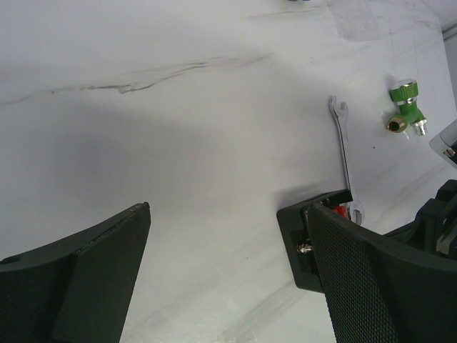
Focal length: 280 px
Input: Is the green connector right of the gripper or left of it?
Output: Right, as far as I can tell.
Input: Is 70 cm more than the distance from the fingertips to the wrench? Yes or no?
Output: Yes.
Input: Depth estimate for the green connector, please. Measure in centimeters. A rough figure will do.
Output: About 45 cm from the camera.
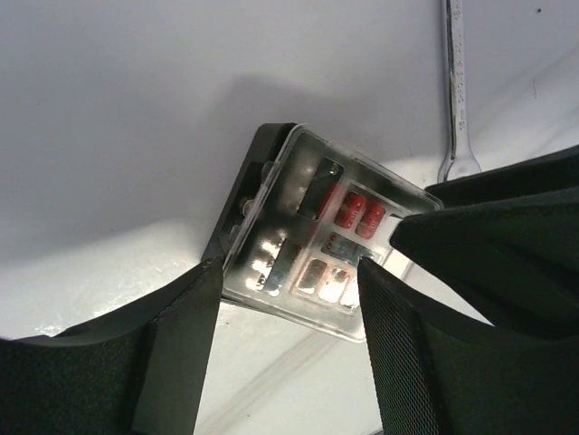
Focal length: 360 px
Input: Is the wrench right of the gripper or left of it?
Output: Right, as far as I can tell.
Input: Depth estimate for the wrench, please. Measure in centimeters. A rough figure will do.
Output: About 23 cm from the camera.
